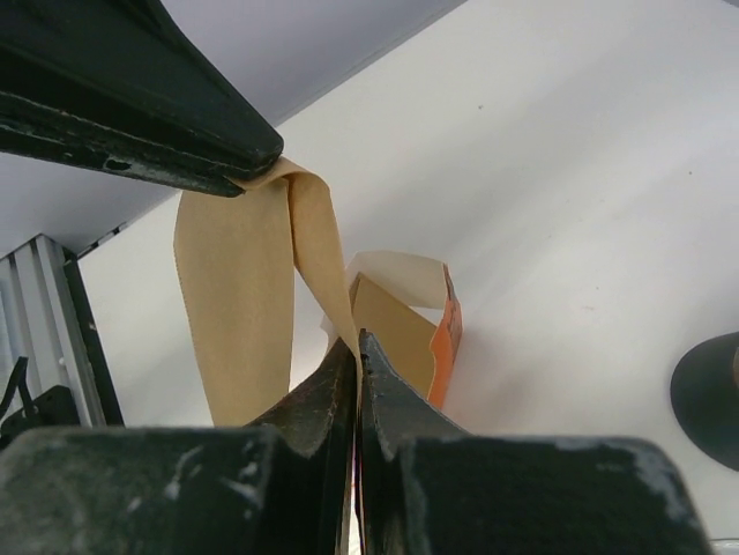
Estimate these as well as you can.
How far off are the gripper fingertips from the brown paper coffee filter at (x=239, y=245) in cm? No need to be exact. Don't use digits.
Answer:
six centimetres
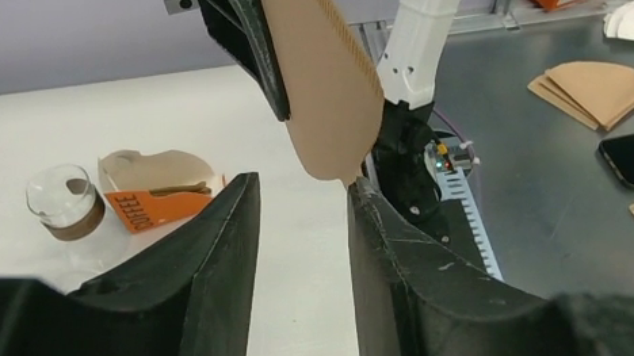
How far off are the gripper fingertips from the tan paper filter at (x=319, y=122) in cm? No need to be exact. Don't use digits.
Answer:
three centimetres
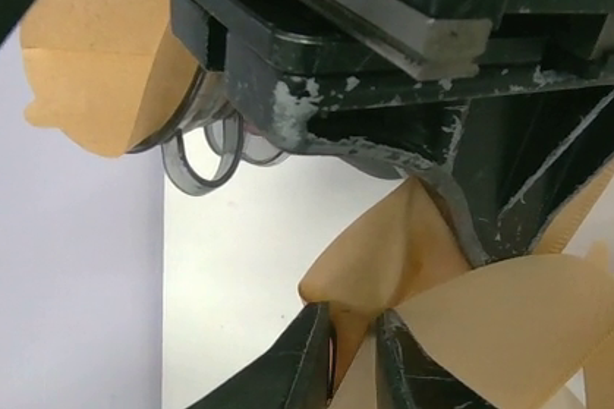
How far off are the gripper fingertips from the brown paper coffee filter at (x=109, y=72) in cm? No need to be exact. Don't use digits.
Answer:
sixteen centimetres
